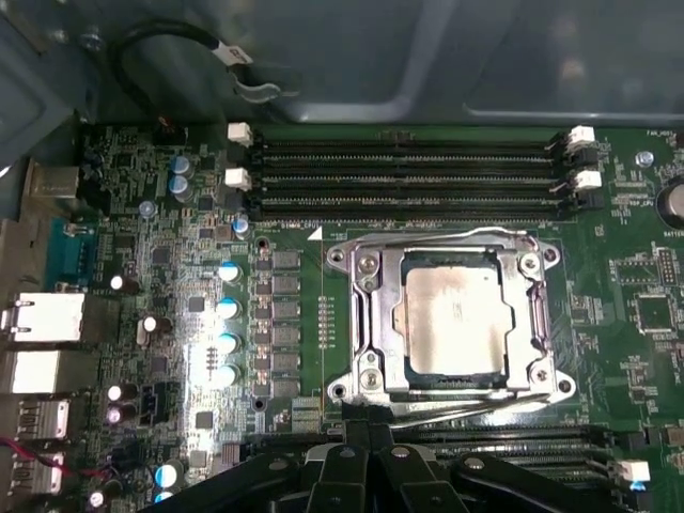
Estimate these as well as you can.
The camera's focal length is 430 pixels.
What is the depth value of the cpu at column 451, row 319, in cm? 17.4 cm
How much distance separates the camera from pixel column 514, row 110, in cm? 19.3 cm
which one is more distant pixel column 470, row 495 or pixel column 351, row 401 pixel column 351, row 401
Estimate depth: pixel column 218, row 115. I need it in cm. 19.4 cm
